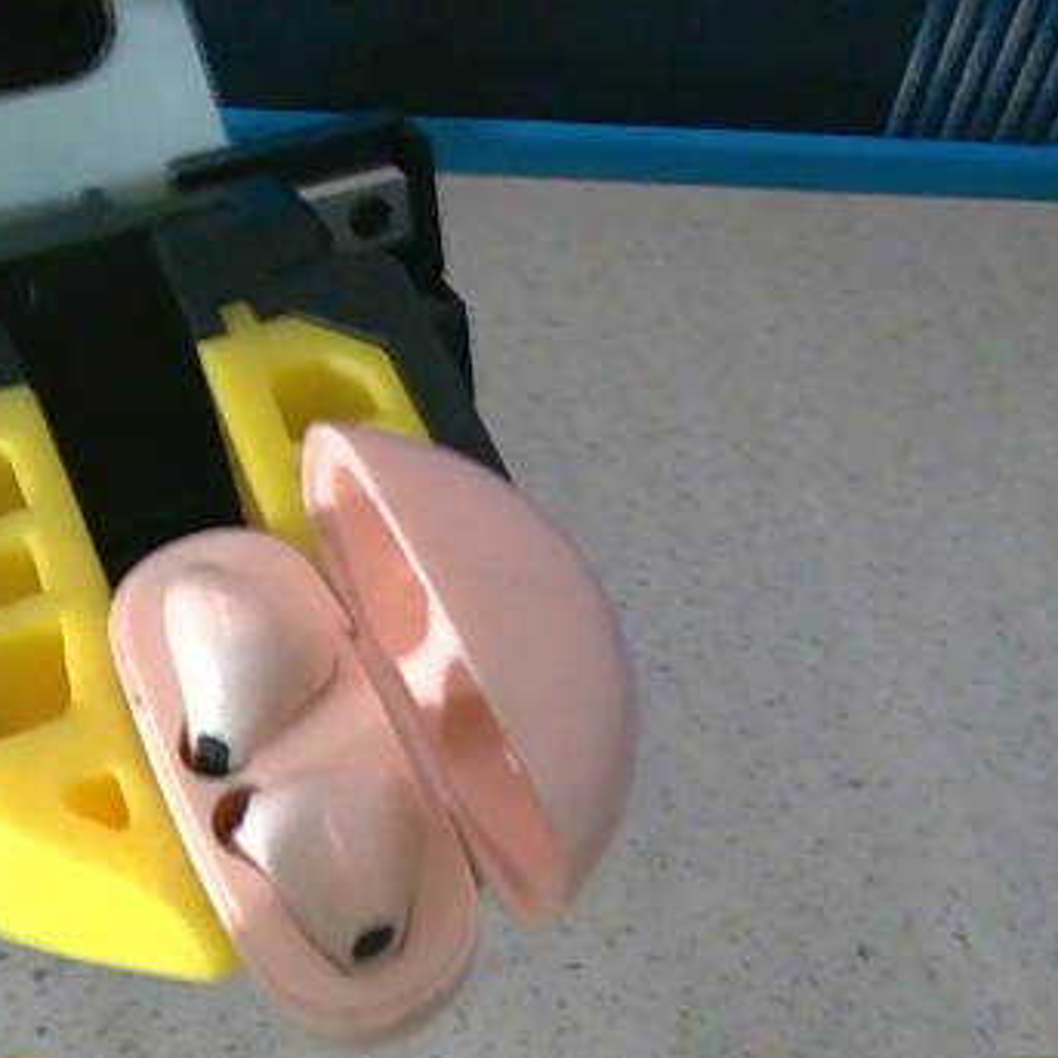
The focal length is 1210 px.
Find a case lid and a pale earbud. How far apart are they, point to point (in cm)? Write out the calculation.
Case lid: at (491, 652), depth ≈ 9.4 cm
Pale earbud: at (251, 658), depth ≈ 10.2 cm
Gap across the image ≈ 2.0 cm
Depth gap = 10.2 - 9.4 = 0.8 cm
Straight-line distance = √(gap across the image² + depth gap²) = √(2.0² + 0.8²) = 2.2 cm
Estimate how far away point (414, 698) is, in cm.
10.8
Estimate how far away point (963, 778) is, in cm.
42.6
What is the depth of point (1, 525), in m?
0.120
